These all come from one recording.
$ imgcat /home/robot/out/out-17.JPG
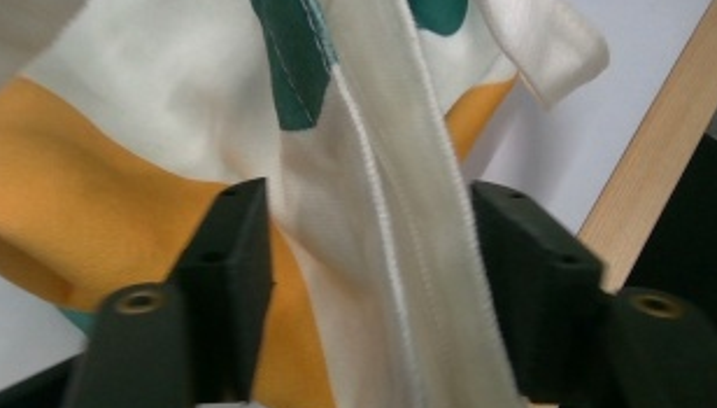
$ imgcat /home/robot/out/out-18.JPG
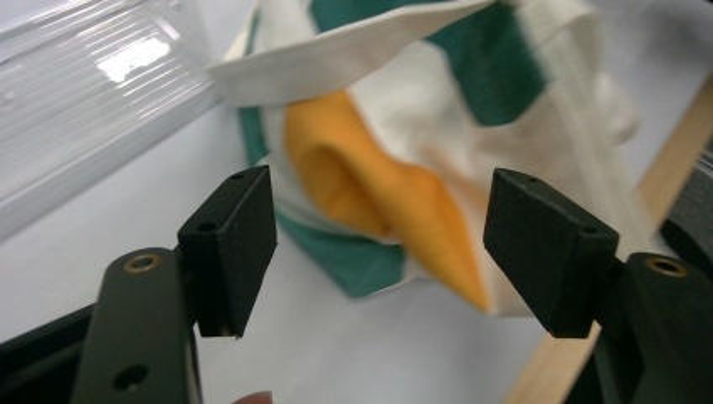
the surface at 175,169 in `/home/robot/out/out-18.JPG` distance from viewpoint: 241 millimeters
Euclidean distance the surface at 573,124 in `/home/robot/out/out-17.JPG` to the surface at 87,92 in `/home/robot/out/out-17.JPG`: 207 millimeters
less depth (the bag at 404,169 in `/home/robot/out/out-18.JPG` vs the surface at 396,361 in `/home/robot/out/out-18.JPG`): the bag at 404,169 in `/home/robot/out/out-18.JPG`
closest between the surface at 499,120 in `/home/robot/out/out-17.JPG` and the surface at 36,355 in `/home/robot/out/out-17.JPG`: the surface at 36,355 in `/home/robot/out/out-17.JPG`
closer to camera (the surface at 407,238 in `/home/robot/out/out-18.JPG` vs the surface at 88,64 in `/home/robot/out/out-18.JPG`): the surface at 407,238 in `/home/robot/out/out-18.JPG`
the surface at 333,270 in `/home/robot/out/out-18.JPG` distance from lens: 214 millimeters
